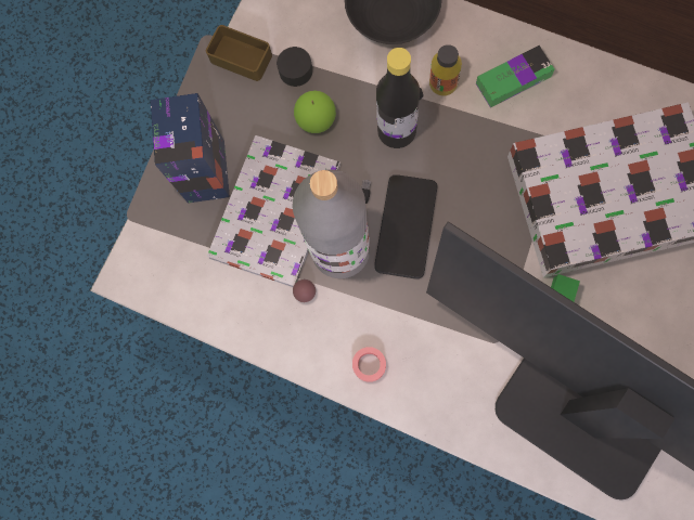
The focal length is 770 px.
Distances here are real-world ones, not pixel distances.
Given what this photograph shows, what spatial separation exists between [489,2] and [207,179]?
2.582 ft

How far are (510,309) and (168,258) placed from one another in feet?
1.819

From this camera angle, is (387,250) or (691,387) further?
(387,250)

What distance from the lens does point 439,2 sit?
46.50 inches

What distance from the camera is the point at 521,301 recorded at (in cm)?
77.8

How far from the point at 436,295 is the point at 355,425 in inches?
35.79

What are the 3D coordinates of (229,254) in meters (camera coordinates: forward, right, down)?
(1.136, -0.175, -0.009)

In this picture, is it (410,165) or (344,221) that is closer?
(344,221)

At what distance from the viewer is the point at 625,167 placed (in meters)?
1.091

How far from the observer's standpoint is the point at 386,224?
1141 millimetres

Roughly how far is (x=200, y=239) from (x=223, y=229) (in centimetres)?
4.4

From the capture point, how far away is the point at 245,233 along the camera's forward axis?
114.2 centimetres

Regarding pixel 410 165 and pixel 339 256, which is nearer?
pixel 339 256

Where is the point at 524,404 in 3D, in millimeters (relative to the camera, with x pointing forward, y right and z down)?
(1071, 248, 203)

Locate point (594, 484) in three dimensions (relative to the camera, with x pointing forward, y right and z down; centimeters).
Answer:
(104.3, 33.8, 30.7)

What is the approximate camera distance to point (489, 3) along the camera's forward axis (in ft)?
5.097

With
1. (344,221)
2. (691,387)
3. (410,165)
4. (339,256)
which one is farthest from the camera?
(410,165)

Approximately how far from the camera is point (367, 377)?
1.082 meters

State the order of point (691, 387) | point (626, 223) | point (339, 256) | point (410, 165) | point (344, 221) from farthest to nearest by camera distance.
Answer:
point (410, 165) → point (626, 223) → point (339, 256) → point (344, 221) → point (691, 387)

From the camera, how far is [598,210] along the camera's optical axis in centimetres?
107.9

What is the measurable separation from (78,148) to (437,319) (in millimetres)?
1321

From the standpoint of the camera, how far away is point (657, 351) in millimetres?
1087

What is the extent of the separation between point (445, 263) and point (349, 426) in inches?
42.98
